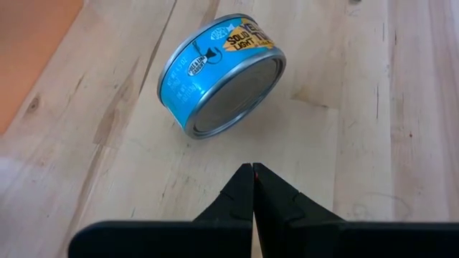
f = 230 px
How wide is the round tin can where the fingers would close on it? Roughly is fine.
70mm

